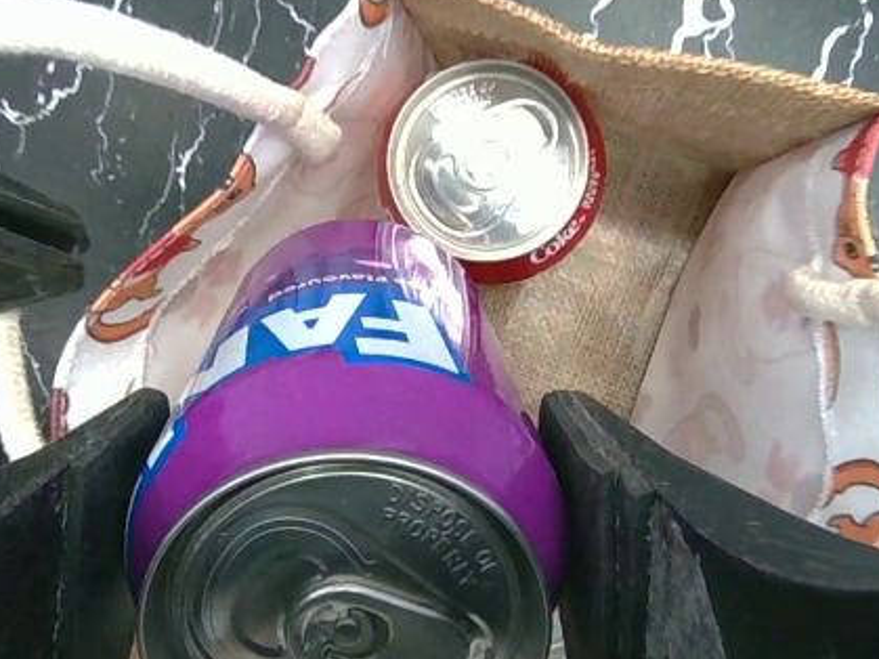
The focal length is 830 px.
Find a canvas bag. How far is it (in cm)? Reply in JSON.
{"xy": [777, 150], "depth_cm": 22.1}
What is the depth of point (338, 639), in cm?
10.6
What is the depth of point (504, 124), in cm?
21.8
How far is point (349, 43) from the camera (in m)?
0.193
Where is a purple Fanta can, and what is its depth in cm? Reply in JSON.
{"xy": [349, 525], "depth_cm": 10.2}
